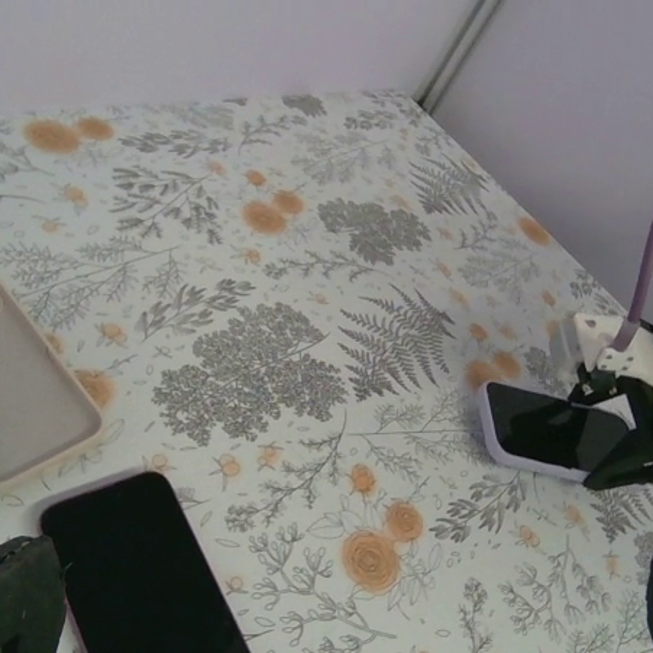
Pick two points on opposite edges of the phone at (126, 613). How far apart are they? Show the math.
True size ≈ 6.9 cm
Endpoints: (79, 634), (213, 576)
Size in pixels = √((213 - 79)² + (634 - 576)²) = 146 px
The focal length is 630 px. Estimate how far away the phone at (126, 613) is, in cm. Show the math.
Depth = focal length × true size / size in pixels = 630 × 6.9 / 146 = 29.8 cm
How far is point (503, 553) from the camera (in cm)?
44.0
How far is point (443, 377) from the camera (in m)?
0.526
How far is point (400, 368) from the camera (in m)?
0.510
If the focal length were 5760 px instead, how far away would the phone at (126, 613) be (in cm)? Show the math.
Depth = focal length × true size / size in pixels = 5760 × 6.9 / 146 = 272.2 cm
